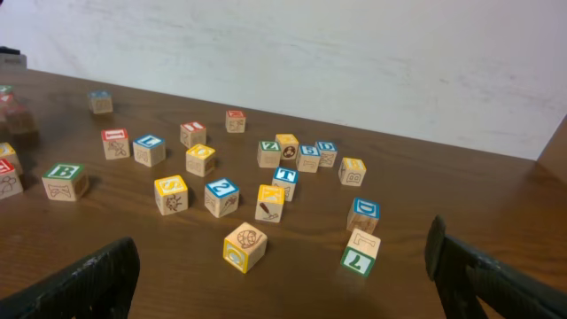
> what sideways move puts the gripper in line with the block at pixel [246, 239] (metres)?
left: 0.033
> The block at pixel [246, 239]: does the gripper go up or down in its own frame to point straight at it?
down
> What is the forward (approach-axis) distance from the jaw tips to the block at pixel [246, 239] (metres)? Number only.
0.145
